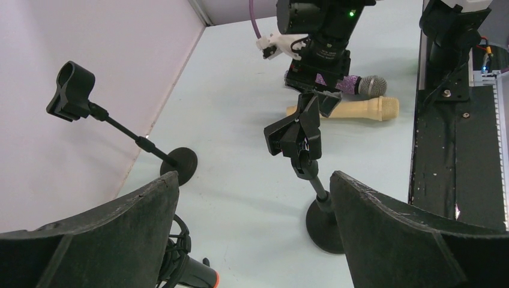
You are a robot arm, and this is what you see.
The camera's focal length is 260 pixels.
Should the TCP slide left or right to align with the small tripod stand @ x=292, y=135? right
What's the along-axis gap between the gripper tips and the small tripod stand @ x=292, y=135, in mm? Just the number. 68
